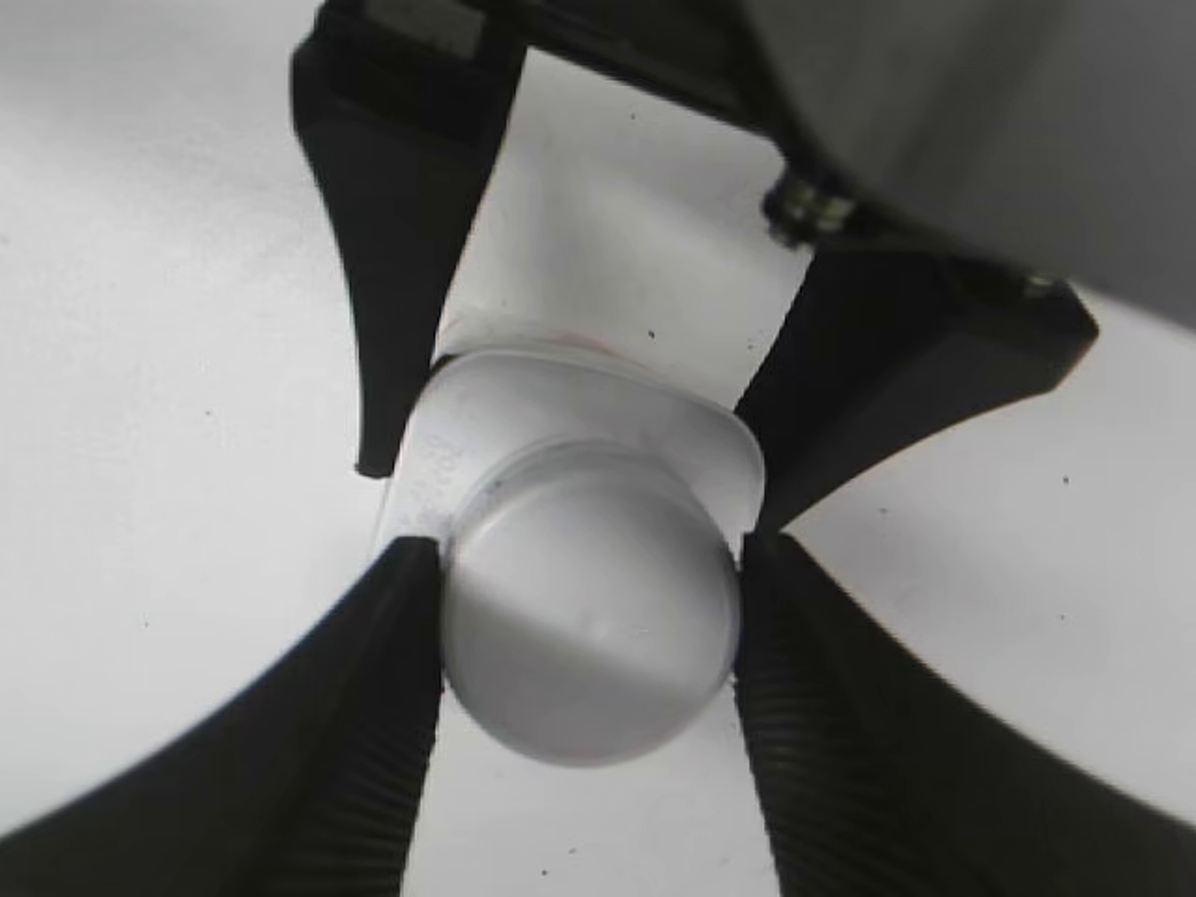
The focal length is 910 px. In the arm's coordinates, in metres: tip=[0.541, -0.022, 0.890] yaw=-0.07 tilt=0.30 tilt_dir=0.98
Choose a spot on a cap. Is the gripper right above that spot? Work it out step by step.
Cap: pixel (589, 617)
Going straight down, the gripper lands at: (593, 606)
Gap right in the picture: about -0.001 m
Gap up in the picture: about 0.000 m
Picture right, in the arm's axes = (cos(yaw), sin(yaw)) = (cos(-0.07), sin(-0.07)) = (0.998, -0.070)
Picture up, in the arm's axes = (-sin(yaw), cos(yaw)) = (0.070, 0.998)
Move = gap right * picture right + gap up * picture up = -0.001 * (0.998, -0.070) + 0.000 * (0.070, 0.998) = (-0.001, 0.000) m
New position = tip + move = (0.541, -0.022) + (-0.001, 0.000) = (0.540, -0.022) m
Distance to move = sqrt((-0.001)^2 + 0.000^2) = 0.001 m
Lined up (within 0.02 m)? 0.001 < 0.02, so yes
